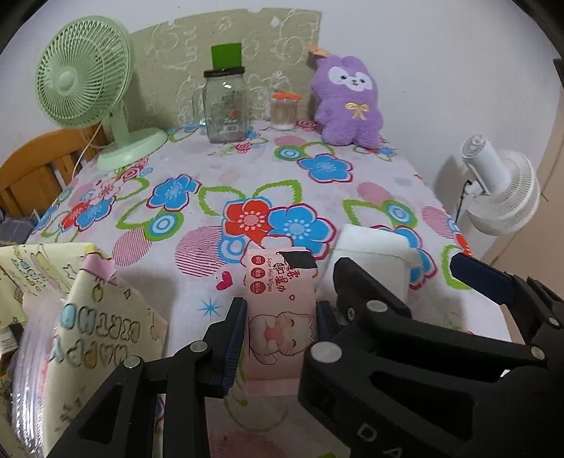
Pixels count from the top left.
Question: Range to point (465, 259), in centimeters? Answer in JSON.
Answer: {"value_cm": 11.8}

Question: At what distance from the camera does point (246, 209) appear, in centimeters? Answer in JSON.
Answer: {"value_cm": 25.2}

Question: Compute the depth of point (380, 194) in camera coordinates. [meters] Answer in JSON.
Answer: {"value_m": 0.285}

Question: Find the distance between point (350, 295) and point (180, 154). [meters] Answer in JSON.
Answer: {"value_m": 0.381}

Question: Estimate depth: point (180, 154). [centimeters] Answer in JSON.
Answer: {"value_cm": 36.1}

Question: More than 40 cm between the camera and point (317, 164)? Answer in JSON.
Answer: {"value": false}

